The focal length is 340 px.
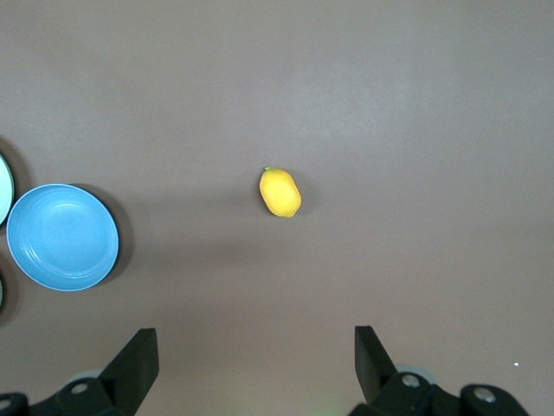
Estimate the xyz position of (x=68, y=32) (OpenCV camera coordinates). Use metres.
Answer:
(-0.351, -0.295, 0.554)

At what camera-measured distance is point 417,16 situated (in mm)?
545

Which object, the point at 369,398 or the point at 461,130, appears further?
the point at 461,130

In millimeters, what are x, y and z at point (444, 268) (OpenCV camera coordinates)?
(309, 110, 622)

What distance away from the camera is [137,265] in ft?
2.053

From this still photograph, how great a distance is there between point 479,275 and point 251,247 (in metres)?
0.431

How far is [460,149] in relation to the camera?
583 millimetres

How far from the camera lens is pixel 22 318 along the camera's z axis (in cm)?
64.6

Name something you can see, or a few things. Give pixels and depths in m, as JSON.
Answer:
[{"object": "blue plate", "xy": [62, 236], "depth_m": 0.605}, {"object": "lemon", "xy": [280, 193], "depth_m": 0.538}]

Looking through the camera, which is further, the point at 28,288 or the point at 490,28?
the point at 28,288

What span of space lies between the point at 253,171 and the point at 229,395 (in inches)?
17.91

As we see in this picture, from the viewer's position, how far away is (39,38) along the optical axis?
1.823 feet

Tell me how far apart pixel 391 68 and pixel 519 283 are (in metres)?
0.465

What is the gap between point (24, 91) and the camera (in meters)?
0.571

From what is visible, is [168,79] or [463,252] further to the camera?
[463,252]

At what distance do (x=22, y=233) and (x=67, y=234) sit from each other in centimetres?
7.5

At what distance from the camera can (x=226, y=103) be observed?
0.573m

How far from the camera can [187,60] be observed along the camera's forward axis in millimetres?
561
